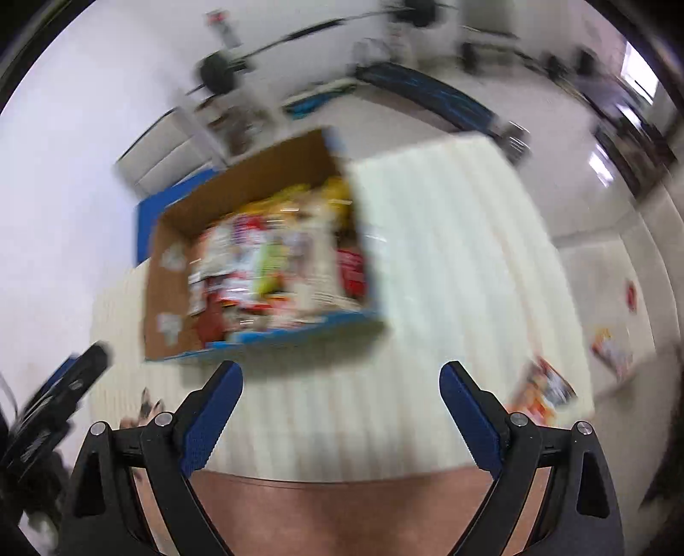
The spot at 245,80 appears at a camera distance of 141 cm.
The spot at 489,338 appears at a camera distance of 27 cm.
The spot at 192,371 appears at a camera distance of 38 cm.
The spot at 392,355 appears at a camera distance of 30 cm.
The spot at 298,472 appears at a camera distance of 28 cm.
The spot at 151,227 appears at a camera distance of 83 cm.
